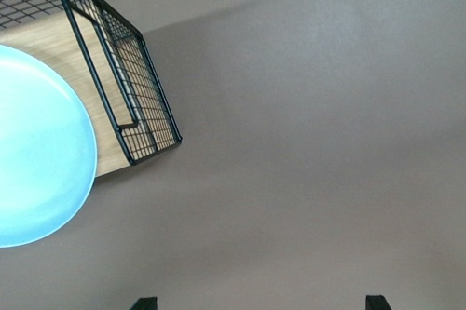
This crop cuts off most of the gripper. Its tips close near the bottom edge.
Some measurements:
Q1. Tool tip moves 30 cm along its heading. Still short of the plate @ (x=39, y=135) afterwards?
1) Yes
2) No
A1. 2)

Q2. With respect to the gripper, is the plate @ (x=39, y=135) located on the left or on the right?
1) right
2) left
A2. 2)

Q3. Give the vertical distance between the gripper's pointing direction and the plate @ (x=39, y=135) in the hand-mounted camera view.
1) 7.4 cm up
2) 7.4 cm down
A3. 1)

